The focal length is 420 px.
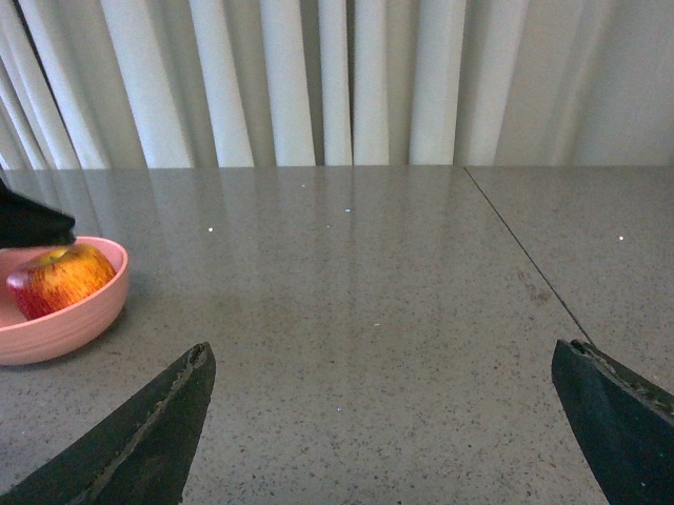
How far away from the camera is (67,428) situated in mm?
265

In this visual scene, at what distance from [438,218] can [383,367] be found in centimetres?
27.7

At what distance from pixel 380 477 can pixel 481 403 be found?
3.49 inches

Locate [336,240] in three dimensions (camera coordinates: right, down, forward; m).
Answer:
(-0.001, -0.020, 0.486)

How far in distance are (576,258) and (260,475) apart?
383 mm

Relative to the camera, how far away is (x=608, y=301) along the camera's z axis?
14.83 inches

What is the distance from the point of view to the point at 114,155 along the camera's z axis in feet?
2.384

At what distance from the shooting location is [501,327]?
347mm

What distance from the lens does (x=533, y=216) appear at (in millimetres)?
537

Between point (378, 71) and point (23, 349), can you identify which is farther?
point (378, 71)

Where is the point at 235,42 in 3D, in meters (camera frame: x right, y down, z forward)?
(-0.154, -0.325, 0.629)

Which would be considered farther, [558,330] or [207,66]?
[207,66]

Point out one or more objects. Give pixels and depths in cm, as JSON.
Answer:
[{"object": "bowl", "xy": [63, 327], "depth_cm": 28.9}, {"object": "apple", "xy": [61, 280], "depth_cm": 30.6}]

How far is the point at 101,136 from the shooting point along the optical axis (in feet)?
2.315

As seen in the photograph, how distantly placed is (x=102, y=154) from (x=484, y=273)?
652 mm

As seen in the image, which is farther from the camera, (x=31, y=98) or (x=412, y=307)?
(x=31, y=98)

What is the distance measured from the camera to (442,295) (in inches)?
15.30

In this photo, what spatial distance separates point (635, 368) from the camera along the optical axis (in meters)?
0.306
